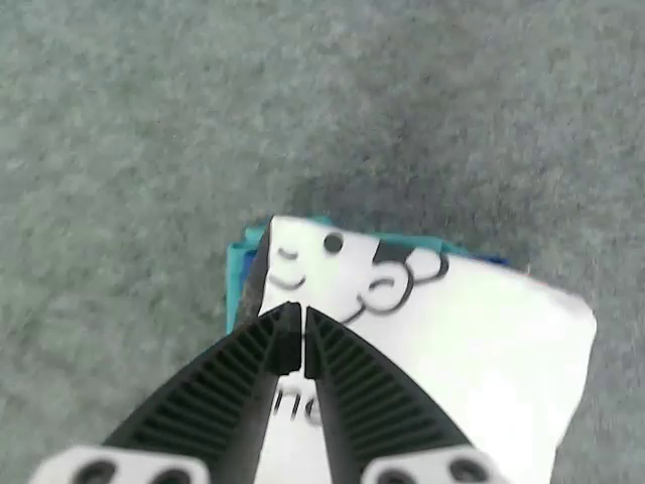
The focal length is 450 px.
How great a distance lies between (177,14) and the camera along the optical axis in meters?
0.274

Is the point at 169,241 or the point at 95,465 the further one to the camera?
the point at 169,241

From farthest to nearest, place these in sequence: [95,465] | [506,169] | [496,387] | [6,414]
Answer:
[506,169]
[6,414]
[496,387]
[95,465]

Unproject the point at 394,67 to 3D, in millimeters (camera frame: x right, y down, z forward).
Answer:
(40, -113, 294)

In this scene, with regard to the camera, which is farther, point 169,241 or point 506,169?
point 506,169

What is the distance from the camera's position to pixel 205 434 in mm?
82

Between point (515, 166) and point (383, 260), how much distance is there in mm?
147

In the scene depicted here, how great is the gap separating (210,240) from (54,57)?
137mm

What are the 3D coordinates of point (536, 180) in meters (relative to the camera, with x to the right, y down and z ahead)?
(0.136, -0.041, 0.305)

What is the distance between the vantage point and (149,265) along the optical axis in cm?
26.2

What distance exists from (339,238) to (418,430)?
0.441 feet

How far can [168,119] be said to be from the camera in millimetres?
269

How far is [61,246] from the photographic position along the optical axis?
0.839 ft

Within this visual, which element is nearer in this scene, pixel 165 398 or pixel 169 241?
pixel 165 398

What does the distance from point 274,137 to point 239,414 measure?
21.4 centimetres

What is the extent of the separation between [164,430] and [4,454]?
236 mm

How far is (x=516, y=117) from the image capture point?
1.002 ft

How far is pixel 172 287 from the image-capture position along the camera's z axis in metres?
0.263

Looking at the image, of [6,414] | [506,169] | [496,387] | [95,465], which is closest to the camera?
[95,465]

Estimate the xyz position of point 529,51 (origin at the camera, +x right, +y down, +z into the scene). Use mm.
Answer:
(134, -129, 310)

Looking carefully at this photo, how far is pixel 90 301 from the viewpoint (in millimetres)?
256

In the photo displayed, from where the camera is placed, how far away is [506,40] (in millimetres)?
308

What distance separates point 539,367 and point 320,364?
0.472 ft
